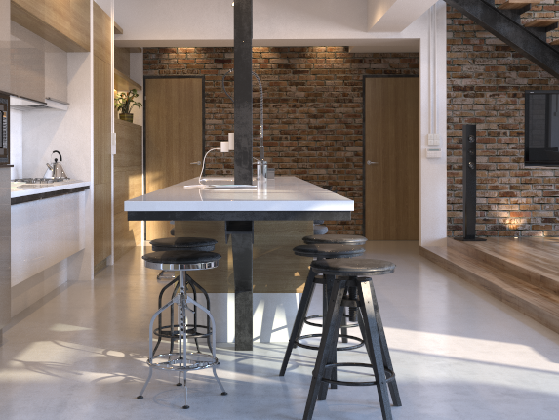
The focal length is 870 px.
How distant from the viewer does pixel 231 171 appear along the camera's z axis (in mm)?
11167

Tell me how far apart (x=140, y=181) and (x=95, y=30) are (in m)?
3.49

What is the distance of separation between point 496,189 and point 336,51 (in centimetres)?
291

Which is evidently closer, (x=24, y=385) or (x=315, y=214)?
(x=315, y=214)

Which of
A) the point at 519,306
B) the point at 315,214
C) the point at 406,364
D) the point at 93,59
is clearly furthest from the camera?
the point at 93,59

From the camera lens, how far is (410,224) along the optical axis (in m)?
11.3

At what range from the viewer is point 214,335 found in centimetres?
391

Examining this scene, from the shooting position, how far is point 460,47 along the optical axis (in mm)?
9409

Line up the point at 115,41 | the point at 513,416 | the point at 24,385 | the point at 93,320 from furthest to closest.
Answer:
the point at 115,41 → the point at 93,320 → the point at 24,385 → the point at 513,416

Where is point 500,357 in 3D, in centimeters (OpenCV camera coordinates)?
(117, 78, 473)

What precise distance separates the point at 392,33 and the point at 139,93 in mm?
3426

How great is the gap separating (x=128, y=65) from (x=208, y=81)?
105 cm

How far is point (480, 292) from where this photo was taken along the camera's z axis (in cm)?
695

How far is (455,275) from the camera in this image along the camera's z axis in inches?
312

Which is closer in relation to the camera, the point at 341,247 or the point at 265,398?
the point at 265,398

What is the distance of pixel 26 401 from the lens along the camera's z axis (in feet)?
12.4

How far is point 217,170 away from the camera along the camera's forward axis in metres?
11.2

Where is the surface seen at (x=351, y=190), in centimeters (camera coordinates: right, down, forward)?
(93, -25, 1123)

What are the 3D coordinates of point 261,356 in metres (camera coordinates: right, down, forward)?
(-0.10, 0.78, 4.70)

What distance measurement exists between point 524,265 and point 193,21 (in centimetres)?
442

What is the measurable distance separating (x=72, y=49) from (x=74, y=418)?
4351 millimetres

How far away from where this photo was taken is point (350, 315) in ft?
11.9

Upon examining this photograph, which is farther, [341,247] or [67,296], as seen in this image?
[67,296]
